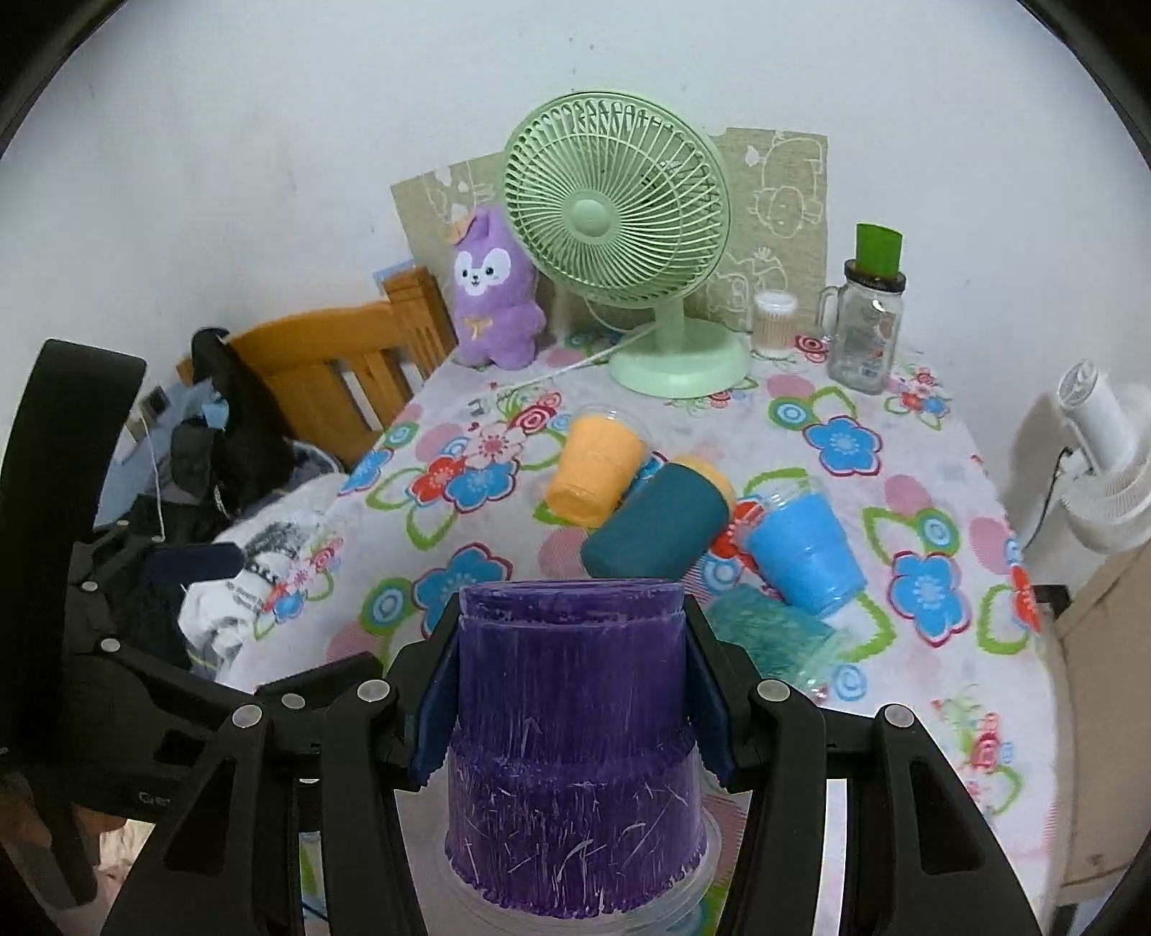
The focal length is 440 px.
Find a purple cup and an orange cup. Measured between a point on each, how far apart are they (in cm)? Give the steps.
Purple cup: at (575, 749), depth ≈ 7.4 cm
Orange cup: at (596, 472), depth ≈ 33.7 cm
Offset across the image ≈ 6.6 cm
Depth offset = 33.7 - 7.4 = 26.3 cm
Total distance = sqrt(offset across the image^2 + depth offset^2) = sqrt(6.6^2 + 26.3^2) = 27.1 cm
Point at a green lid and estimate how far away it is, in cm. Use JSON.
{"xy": [879, 251], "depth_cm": 31.3}
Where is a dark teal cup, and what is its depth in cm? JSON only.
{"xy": [659, 529], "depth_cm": 28.9}
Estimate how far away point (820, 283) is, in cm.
47.1
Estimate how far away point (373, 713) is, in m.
0.07
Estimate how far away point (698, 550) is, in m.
0.29
